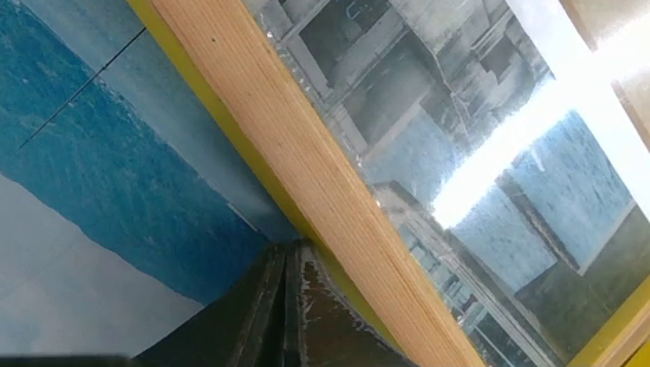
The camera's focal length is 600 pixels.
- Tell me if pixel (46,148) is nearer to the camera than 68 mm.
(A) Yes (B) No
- (B) No
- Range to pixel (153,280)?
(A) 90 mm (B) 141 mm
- (B) 141 mm
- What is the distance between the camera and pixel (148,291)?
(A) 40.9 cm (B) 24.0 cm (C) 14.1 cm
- (C) 14.1 cm
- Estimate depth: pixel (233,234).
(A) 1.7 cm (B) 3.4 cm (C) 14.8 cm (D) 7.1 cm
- (C) 14.8 cm
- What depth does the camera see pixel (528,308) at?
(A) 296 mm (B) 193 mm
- (B) 193 mm
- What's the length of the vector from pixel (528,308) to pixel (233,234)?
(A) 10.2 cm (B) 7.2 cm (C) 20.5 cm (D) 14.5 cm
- (A) 10.2 cm
